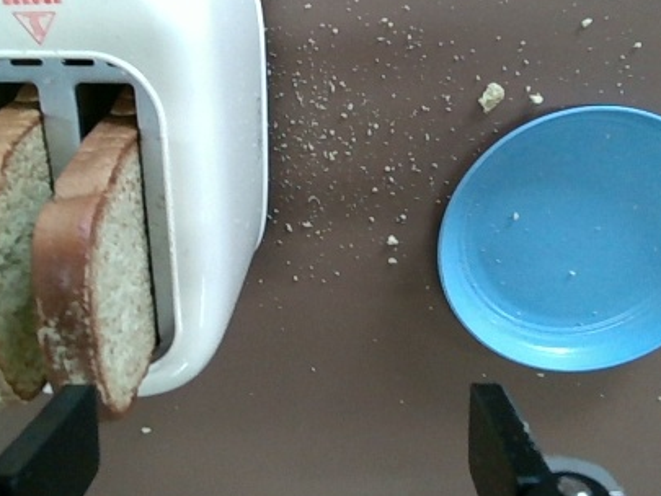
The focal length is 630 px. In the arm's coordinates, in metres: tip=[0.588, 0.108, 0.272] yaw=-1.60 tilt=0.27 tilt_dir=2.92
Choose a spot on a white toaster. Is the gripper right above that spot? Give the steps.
White toaster: pixel (198, 87)
Spot straight below the gripper: (329, 111)
Error right in the image: about -0.047 m
Error up in the image: about 0.054 m
Image right, in the arm's axes = (cos(yaw), sin(yaw)) = (cos(-1.60), sin(-1.60)) = (-0.029, -1.000)
Image up, in the arm's axes = (-sin(yaw), cos(yaw)) = (1.000, -0.029)
Move = error right * image right + error up * image up = -0.047 * (-0.029, -1.000) + 0.054 * (1.000, -0.029) = (0.055, 0.045) m
New position = tip + move = (0.588, 0.108) + (0.055, 0.045) = (0.643, 0.153) m
Distance to move = sqrt(0.055^2 + 0.045^2) = 0.071 m
Lined up (within 0.02 m)? 0.071 >= 0.02, so no
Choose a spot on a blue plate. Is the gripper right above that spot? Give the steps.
Blue plate: pixel (588, 239)
Spot straight below the gripper: (329, 111)
Error right in the image: about 0.180 m
Error up in the image: about -0.092 m
Image right, in the arm's axes = (cos(yaw), sin(yaw)) = (cos(-1.60), sin(-1.60)) = (-0.029, -1.000)
Image up, in the arm's axes = (-sin(yaw), cos(yaw)) = (1.000, -0.029)
Move = error right * image right + error up * image up = 0.180 * (-0.029, -1.000) + (-0.092) * (1.000, -0.029) = (-0.097, -0.177) m
New position = tip + move = (0.588, 0.108) + (-0.097, -0.177) = (0.491, -0.069) m
Distance to move = sqrt((-0.097)^2 + (-0.177)^2) = 0.202 m
Lined up (within 0.02 m)? 0.202 >= 0.02, so no
